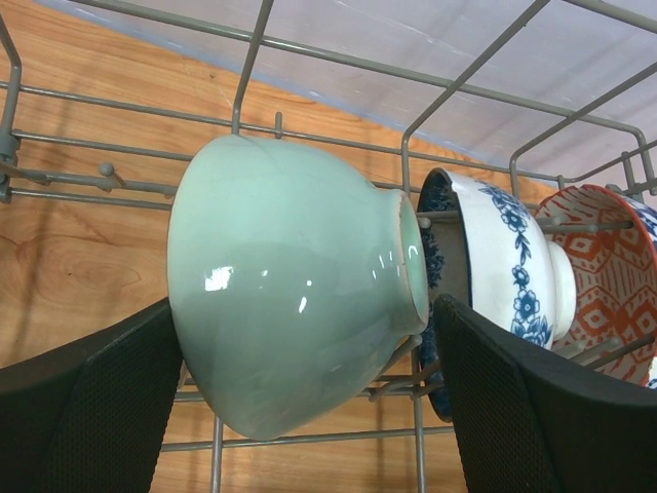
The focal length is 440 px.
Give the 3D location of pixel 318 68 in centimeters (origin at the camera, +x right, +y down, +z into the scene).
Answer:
(-0.6, -12.0, 29.7)

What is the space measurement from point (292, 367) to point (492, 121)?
272 mm

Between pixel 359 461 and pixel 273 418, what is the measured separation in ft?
0.532

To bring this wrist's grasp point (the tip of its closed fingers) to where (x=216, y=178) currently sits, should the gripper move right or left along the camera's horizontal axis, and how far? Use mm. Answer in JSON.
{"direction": "left", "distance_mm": 26}

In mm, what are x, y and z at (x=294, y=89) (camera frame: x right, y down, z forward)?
(-25, -113, 317)

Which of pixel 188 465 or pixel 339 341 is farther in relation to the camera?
pixel 188 465

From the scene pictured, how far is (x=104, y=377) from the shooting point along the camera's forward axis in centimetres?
9.3

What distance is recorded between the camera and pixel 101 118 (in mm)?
267

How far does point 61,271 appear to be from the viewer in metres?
0.237

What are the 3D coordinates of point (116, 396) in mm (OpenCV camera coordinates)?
(-47, 33, 98)

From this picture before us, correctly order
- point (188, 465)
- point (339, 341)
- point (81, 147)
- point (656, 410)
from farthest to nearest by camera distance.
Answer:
1. point (81, 147)
2. point (188, 465)
3. point (339, 341)
4. point (656, 410)

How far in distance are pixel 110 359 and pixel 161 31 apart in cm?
25.9

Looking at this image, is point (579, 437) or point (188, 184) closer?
point (579, 437)

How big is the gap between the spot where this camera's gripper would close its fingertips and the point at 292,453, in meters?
0.143

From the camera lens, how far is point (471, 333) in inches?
4.41

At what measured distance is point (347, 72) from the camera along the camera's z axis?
0.976 ft

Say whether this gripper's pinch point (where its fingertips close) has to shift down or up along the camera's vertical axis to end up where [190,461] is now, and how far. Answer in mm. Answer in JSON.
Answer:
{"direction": "down", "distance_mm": 95}

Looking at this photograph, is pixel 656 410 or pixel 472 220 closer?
pixel 656 410

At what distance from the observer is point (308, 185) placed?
4.98 inches

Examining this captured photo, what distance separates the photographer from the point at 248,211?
0.118 m

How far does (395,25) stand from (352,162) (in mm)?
95

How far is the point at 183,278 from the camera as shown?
11.5 centimetres

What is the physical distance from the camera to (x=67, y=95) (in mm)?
259

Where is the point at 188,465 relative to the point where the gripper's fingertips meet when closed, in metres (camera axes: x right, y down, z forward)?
(-0.068, 0.096, 0.082)

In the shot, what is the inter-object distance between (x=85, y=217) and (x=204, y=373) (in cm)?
17.3

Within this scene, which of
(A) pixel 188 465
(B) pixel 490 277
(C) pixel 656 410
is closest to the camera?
(C) pixel 656 410

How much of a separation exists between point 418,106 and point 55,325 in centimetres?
26.7
